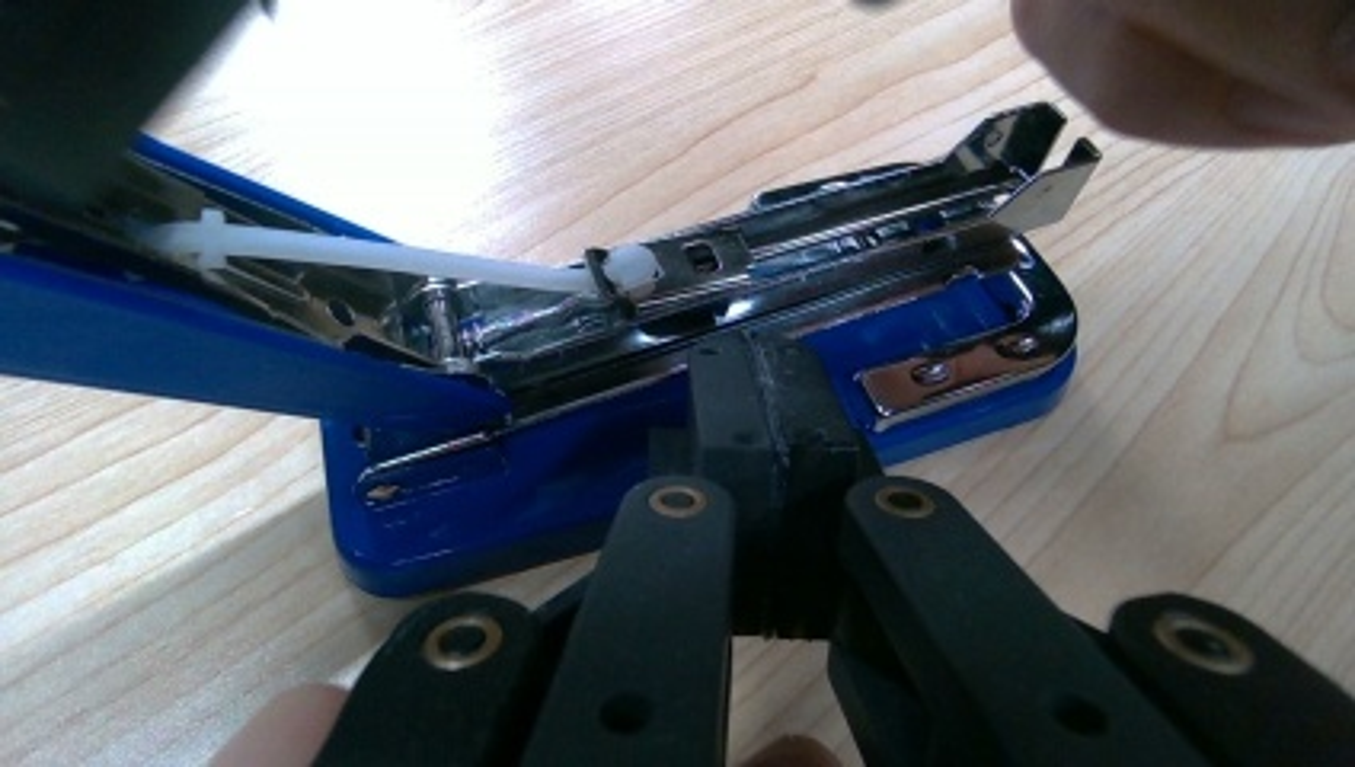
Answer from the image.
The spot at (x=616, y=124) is 0.0 cm above the table.
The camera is 10.7 cm above the table.
